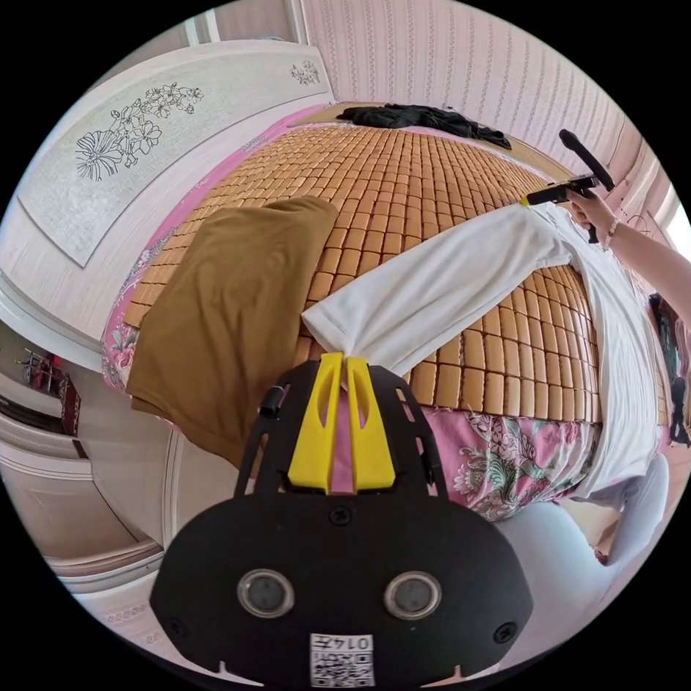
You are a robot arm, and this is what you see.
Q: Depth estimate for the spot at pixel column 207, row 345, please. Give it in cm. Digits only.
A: 19
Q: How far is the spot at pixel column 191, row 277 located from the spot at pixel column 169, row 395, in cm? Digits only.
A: 15
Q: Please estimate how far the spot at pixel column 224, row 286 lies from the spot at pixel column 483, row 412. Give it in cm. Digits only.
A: 30
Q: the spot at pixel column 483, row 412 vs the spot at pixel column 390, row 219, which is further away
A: spot at pixel column 390, row 219
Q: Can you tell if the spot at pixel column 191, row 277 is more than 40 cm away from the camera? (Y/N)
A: N
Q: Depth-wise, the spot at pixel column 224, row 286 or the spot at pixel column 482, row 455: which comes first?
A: spot at pixel column 482, row 455
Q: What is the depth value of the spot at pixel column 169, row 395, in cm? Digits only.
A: 17
